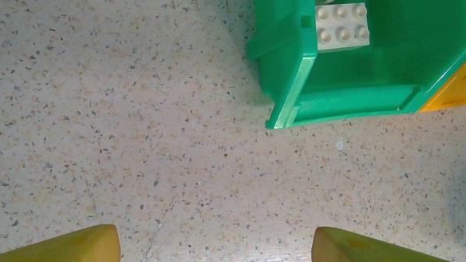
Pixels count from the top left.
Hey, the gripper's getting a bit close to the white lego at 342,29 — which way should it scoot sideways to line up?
right
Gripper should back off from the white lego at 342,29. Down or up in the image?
down
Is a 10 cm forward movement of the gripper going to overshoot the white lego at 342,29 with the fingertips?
no
